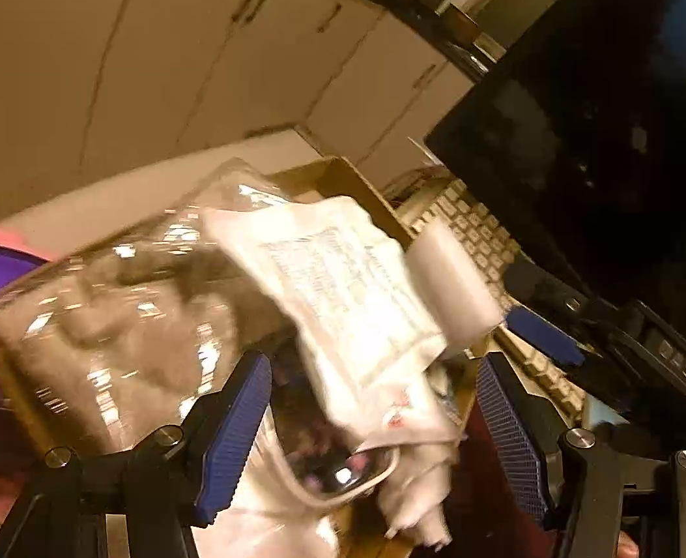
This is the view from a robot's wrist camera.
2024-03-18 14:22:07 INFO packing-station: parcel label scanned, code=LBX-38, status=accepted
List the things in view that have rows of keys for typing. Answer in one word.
Keyboard
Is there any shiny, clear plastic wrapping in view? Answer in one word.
Yes
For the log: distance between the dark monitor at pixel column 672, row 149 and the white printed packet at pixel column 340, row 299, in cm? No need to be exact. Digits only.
34
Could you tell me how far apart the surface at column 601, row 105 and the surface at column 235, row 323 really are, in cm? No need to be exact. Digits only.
35
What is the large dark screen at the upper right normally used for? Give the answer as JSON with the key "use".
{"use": "displaying images and text from a computer"}
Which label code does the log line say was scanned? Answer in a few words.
LBX-38
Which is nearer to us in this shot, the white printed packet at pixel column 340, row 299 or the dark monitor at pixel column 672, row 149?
white printed packet
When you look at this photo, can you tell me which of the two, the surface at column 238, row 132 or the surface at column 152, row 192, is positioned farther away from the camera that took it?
surface at column 238, row 132
